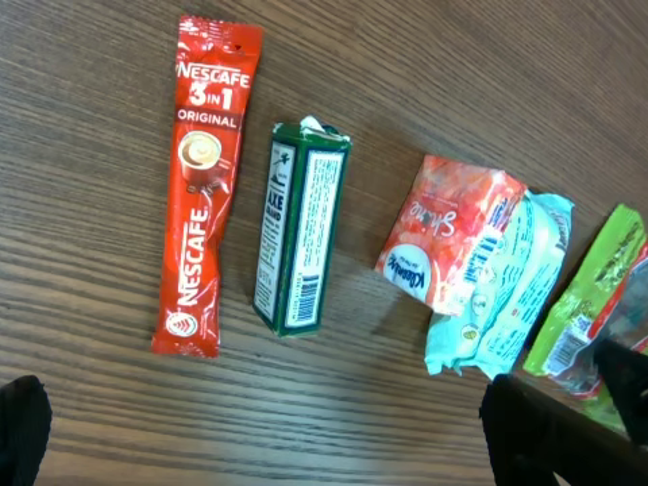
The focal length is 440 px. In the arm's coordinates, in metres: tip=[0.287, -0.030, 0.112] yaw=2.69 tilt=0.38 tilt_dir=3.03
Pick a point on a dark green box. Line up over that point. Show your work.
Dark green box: at (297, 230)
Where the gripper would land: (176, 239)
Error right in the image ~ 0.049 m
Error up in the image ~ 0.006 m
Image right, in the arm's axes = (cos(yaw), sin(yaw)) = (cos(2.69), sin(2.69)) = (-0.900, 0.436)
Image up, in the arm's axes = (-sin(yaw), cos(yaw)) = (-0.436, -0.900)
Move = error right * image right + error up * image up = 0.049 * (-0.900, 0.436) + 0.006 * (-0.436, -0.900) = (-0.047, 0.016) m
Goal = tip + move = (0.287, -0.030) + (-0.047, 0.016) = (0.240, -0.014) m
Distance to move = sqrt((-0.047)**2 + 0.016**2) = 0.050 m
Lined up to begin with (within 0.02 m)? 0.050 >= 0.02, so no
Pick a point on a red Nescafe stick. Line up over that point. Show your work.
Red Nescafe stick: at (201, 189)
Where the gripper would land: (176, 239)
Error right in the image ~ 0.012 m
Error up in the image ~ 0.023 m
Image right, in the arm's axes = (cos(yaw), sin(yaw)) = (cos(2.69), sin(2.69)) = (-0.900, 0.436)
Image up, in the arm's axes = (-sin(yaw), cos(yaw)) = (-0.436, -0.900)
Move = error right * image right + error up * image up = 0.012 * (-0.900, 0.436) + 0.023 * (-0.436, -0.900) = (-0.021, -0.015) m
Goal = tip + move = (0.287, -0.030) + (-0.021, -0.015) = (0.266, -0.045) m
Distance to move = sqrt((-0.021)**2 + (-0.015)**2) = 0.026 m
Lined up to begin with (within 0.02 m)? 0.026 >= 0.02, so no
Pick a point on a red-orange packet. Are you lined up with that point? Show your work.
Red-orange packet: at (450, 236)
Where the gripper would land: (176, 239)
Error right in the image ~ 0.127 m
Error up in the image ~ -0.002 m
Image right, in the arm's axes = (cos(yaw), sin(yaw)) = (cos(2.69), sin(2.69)) = (-0.900, 0.436)
Image up, in the arm's axes = (-sin(yaw), cos(yaw)) = (-0.436, -0.900)
Move = error right * image right + error up * image up = 0.127 * (-0.900, 0.436) + (-0.002) * (-0.436, -0.900) = (-0.113, 0.057) m
Goal = tip + move = (0.287, -0.030) + (-0.113, 0.057) = (0.174, 0.027) m
Distance to move = sqrt((-0.113)**2 + 0.057**2) = 0.127 m
Lined up (within 0.02 m)? 0.127 >= 0.02, so no
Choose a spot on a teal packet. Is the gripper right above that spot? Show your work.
Teal packet: at (504, 296)
Where the gripper would land: (176, 239)
Error right in the image ~ 0.185 m
Error up in the image ~ -0.048 m
Image right, in the arm's axes = (cos(yaw), sin(yaw)) = (cos(2.69), sin(2.69)) = (-0.900, 0.436)
Image up, in the arm's axes = (-sin(yaw), cos(yaw)) = (-0.436, -0.900)
Move = error right * image right + error up * image up = 0.185 * (-0.900, 0.436) + (-0.048) * (-0.436, -0.900) = (-0.146, 0.124) m
Goal = tip + move = (0.287, -0.030) + (-0.146, 0.124) = (0.141, 0.094) m
Distance to move = sqrt((-0.146)**2 + 0.124**2) = 0.192 m
Lined up (within 0.02 m)? 0.192 >= 0.02, so no
